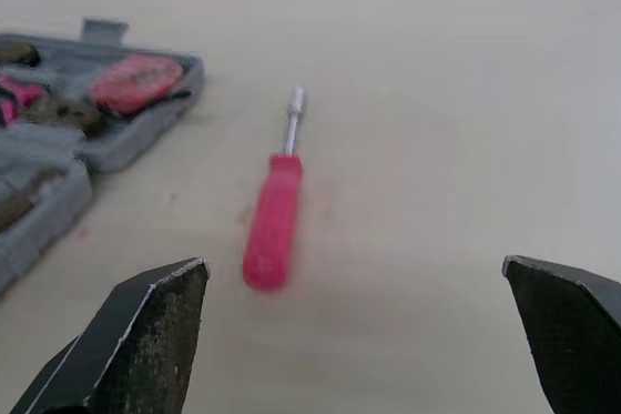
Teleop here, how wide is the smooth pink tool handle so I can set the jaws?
Roughly 0.021 m.
